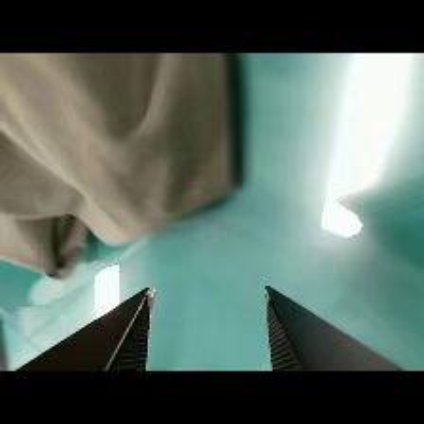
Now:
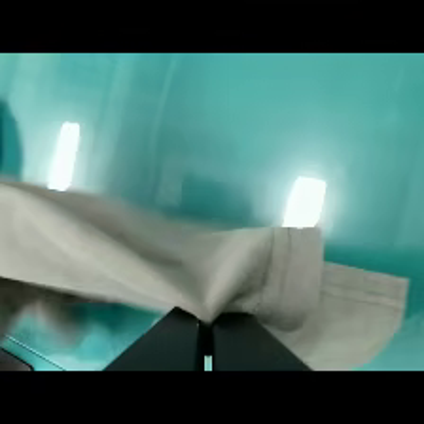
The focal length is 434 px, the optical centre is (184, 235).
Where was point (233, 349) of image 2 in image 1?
on the gripper
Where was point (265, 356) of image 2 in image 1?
on the gripper
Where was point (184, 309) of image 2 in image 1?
on the gripper
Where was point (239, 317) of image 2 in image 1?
on the gripper
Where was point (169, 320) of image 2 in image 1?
on the gripper
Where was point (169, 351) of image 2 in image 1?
on the gripper
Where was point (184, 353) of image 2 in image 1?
on the gripper
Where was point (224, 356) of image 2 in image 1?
on the gripper
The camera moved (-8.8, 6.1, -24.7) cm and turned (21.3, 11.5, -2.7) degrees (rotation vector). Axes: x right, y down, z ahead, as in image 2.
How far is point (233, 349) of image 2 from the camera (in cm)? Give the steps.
Same point in image 1: it moves with the camera, so can't triangulate
Depth by eye: about 11.4 cm
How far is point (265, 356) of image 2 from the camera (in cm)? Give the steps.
Same point in image 1: it moves with the camera, so can't triangulate
Depth by eye: about 10.9 cm
